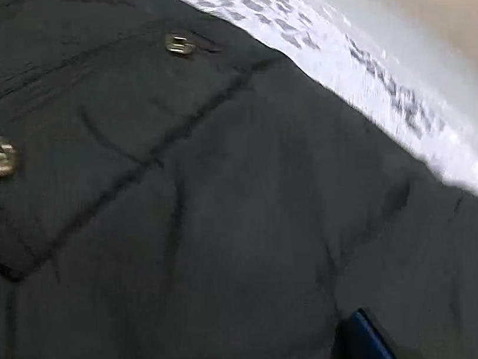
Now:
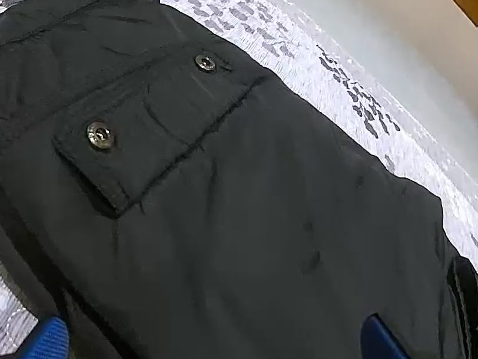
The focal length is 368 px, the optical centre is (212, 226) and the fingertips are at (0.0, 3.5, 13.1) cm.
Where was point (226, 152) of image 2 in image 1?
[202, 169]
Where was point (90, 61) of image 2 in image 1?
[16, 57]
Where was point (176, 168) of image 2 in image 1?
[117, 199]
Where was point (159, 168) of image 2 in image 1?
[87, 200]
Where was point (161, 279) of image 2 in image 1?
out of view
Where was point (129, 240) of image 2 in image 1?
[33, 320]
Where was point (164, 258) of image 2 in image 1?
[91, 344]
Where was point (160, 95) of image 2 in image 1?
[104, 91]
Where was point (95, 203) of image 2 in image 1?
out of view
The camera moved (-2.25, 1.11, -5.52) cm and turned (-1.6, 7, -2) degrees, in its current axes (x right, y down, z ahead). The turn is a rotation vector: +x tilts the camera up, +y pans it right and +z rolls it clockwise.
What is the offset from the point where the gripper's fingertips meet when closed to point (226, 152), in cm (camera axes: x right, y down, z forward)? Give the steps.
Same point in image 1: (202, 169)
Lens distortion: small
Corrected for the turn = (202, 169) rotated by (1.6, -7, 2) degrees = (159, 157)
Shift in x = 159 - 226 = -67 px
Pixels from centre = 159 - 212 = -53 px
Depth = (focal length * move right - pixels from centre * move ahead) / shift = (368 * (-2.25) - (-53) * (-5.52)) / (-67) = (-828 - 292.56) / (-67) = -1120.56 / (-67) = 16.7 cm
Right of the camera = (x - centre x) * depth / focal length = (226 - 212) * 16.7 / 368 = 0.6 cm
Down from the camera = (y - centre y) * depth / focal length = (152 - 226) * 16.7 / 368 = -3.4 cm
From the fingertips = (right, down, depth) - fingertips = (0.6, -3.4, 16.7) - (0.0, 3.5, 13.1) = (0.6, -6.9, 3.6) cm
Between the fingers? no
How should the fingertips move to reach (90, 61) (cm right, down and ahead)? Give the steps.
Same point in image 1: (16, 57)
Lens distortion: too large to triangulate
Depth ~ 15.0 cm
Right of the camera ~ -5.6 cm
Down from the camera ~ -7.5 cm
From the fingertips = (right, down, depth) - fingertips = (-5.6, -7.5, 15.0) - (0.0, 3.5, 13.1) = (-5.6, -11.0, 1.9) cm
Between the fingers? no
